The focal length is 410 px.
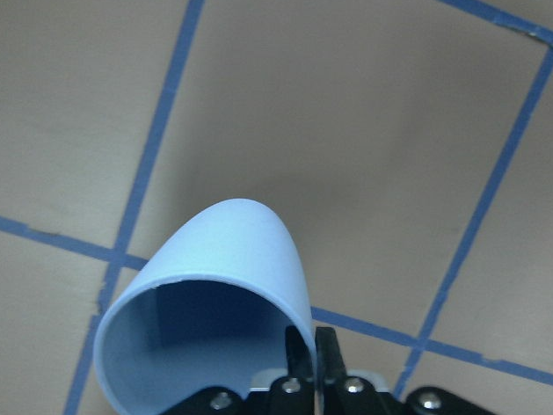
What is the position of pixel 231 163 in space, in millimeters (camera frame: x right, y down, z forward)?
(-31, -30, 282)

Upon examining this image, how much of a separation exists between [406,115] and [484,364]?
210mm

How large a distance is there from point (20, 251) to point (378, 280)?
25.6cm

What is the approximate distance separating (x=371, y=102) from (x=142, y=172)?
0.164 m

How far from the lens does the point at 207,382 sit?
171 mm

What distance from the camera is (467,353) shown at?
0.324m

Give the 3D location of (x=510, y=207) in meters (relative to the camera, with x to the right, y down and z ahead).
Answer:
(0.174, 0.000, 0.303)

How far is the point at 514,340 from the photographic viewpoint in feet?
1.064

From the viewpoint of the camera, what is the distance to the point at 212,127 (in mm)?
277

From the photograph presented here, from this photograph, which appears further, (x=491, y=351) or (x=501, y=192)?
(x=491, y=351)

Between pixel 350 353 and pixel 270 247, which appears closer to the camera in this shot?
pixel 270 247

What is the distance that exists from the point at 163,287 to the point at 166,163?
108 millimetres

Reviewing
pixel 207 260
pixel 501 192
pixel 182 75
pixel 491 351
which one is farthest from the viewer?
pixel 491 351

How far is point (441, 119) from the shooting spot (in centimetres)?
28.7

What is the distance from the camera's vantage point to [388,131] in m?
0.286

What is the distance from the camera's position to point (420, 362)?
1.057 ft

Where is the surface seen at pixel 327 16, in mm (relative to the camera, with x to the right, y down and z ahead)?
(34, -126, 268)

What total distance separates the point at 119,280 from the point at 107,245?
0.088 feet

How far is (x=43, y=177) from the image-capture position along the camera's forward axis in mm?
275

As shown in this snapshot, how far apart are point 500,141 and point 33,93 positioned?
32.1 centimetres

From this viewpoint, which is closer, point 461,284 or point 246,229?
point 246,229

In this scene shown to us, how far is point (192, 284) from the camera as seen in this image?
21.6cm

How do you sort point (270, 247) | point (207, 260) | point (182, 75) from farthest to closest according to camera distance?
point (182, 75)
point (270, 247)
point (207, 260)
